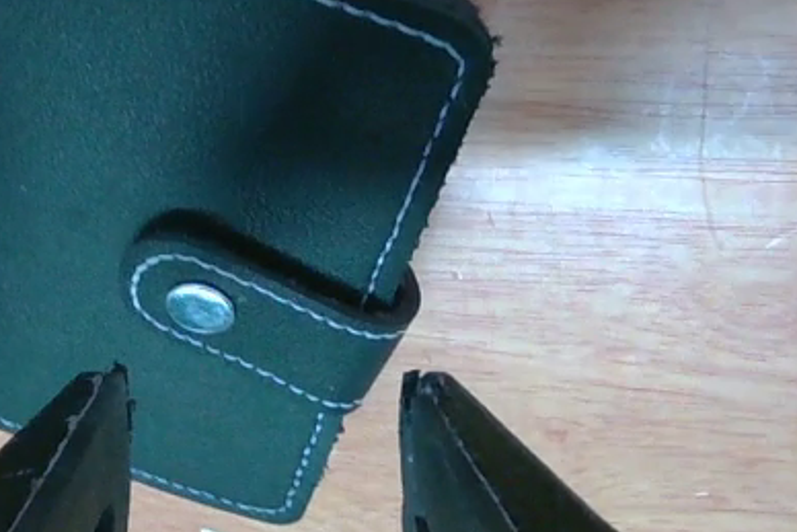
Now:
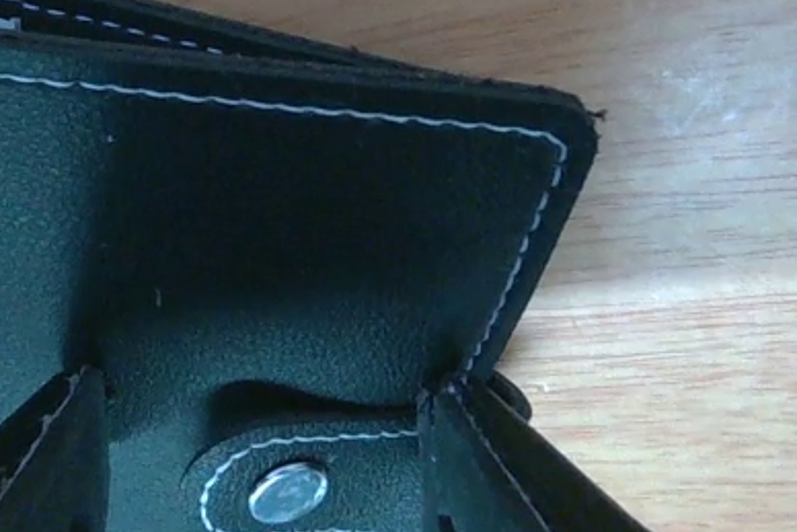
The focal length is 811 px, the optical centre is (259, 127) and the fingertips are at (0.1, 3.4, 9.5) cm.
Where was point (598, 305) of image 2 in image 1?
[510, 202]
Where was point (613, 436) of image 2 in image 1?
[511, 328]
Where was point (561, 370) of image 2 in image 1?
[473, 260]
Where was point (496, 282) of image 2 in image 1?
[403, 178]
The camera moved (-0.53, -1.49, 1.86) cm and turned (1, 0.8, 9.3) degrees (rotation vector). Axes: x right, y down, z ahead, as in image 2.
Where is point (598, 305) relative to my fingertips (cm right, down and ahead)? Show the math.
In image 1: (510, 202)
Lens distortion: small
Without the rotation = (510, 202) rotated by (-1, -0.8, -9.3) degrees = (508, 175)
Parallax in y = 175 − 305 = -130 px
Pixels from centre = 175 − 127 = 48 px
Depth = (focal length × move down − pixels from centre × move ahead) / parallax = (811 × (-1.49) − 48 × 1.86) / (-130) = (-1208.39 − 89.28) / (-130) = -1297.67 / (-130) = 10.0 cm
Right of the camera = (x − centre x) × depth / focal length = (598 − 259) × 10.0 / 811 = 4.2 cm
Down from the camera = (y − centre y) × depth / focal length = (305 − 127) × 10.0 / 811 = 2.2 cm
From the fingertips = (right, down, depth) − fingertips = (4.2, 2.2, 10.0) − (0.1, 3.4, 9.5) = (4.1, -1.2, 0.5) cm
Between the fingers? maybe
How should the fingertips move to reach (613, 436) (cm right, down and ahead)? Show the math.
In image 1: (511, 328)
Lens distortion: small
Without the rotation = (511, 328) rotated by (-1, -0.8, -9.3) degrees = (530, 300)
Parallax in y = 300 − 436 = -136 px
Pixels from centre = 300 − 127 = 173 px
Depth = (focal length × move down − pixels from centre × move ahead) / parallax = (811 × (-1.49) − 173 × 1.86) / (-136) = (-1208.39 − 321.78) / (-136) = -1530.17 / (-136) = 11.3 cm
Right of the camera = (x − centre x) × depth / focal length = (613 − 259) × 11.3 / 811 = 4.9 cm
Down from the camera = (y − centre y) × depth / focal length = (436 − 127) × 11.3 / 811 = 4.3 cm
From the fingertips = (right, down, depth) − fingertips = (4.9, 4.3, 11.3) − (0.1, 3.4, 9.5) = (4.8, 0.9, 1.8) cm
Between the fingers? maybe
